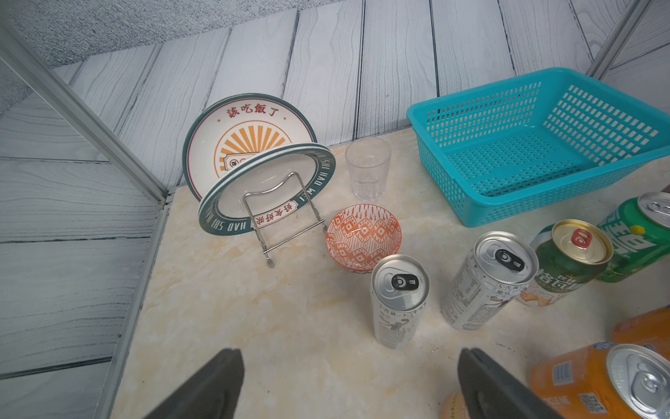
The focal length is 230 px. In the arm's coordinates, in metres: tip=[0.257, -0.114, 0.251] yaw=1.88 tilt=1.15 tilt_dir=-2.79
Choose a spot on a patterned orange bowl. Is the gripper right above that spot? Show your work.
Patterned orange bowl: at (364, 236)
Going straight down, the gripper lands at: (361, 400)
Error right in the picture ≈ 0.016 m
Error up in the picture ≈ 0.212 m
Picture right, in the arm's axes = (cos(yaw), sin(yaw)) = (cos(1.88), sin(1.88)) = (-0.304, 0.953)
Picture up, in the arm's axes = (-sin(yaw), cos(yaw)) = (-0.953, -0.304)
Move = error right * picture right + error up * picture up = 0.016 * (-0.304, 0.953) + 0.212 * (-0.953, -0.304) = (-0.207, -0.049) m
New position = tip + move = (0.257, -0.114) + (-0.207, -0.049) = (0.050, -0.163) m
Distance to move = sqrt((-0.207)^2 + (-0.049)^2) = 0.213 m
Lined up (within 0.02 m)? 0.213 >= 0.02, so no
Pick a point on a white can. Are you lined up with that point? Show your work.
White can: at (399, 284)
Going straight down, the gripper lands at: (361, 400)
Error right in the picture ≈ 0.042 m
Error up in the picture ≈ 0.073 m
Picture right, in the arm's axes = (cos(yaw), sin(yaw)) = (cos(1.88), sin(1.88)) = (-0.304, 0.953)
Picture up, in the arm's axes = (-sin(yaw), cos(yaw)) = (-0.953, -0.304)
Move = error right * picture right + error up * picture up = 0.042 * (-0.304, 0.953) + 0.073 * (-0.953, -0.304) = (-0.082, 0.018) m
New position = tip + move = (0.257, -0.114) + (-0.082, 0.018) = (0.175, -0.096) m
Distance to move = sqrt((-0.082)^2 + 0.018^2) = 0.084 m
Lined up (within 0.02 m)? 0.084 >= 0.02, so no
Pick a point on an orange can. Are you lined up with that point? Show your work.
Orange can: at (608, 380)
Going straight down, the gripper lands at: (361, 400)
Error right in the picture ≈ 0.197 m
Error up in the picture ≈ 0.003 m
Picture right, in the arm's axes = (cos(yaw), sin(yaw)) = (cos(1.88), sin(1.88)) = (-0.304, 0.953)
Picture up, in the arm's axes = (-sin(yaw), cos(yaw)) = (-0.953, -0.304)
Move = error right * picture right + error up * picture up = 0.197 * (-0.304, 0.953) + 0.003 * (-0.953, -0.304) = (-0.063, 0.187) m
New position = tip + move = (0.257, -0.114) + (-0.063, 0.187) = (0.194, 0.073) m
Distance to move = sqrt((-0.063)^2 + 0.187^2) = 0.197 m
Lined up (within 0.02 m)? 0.197 >= 0.02, so no
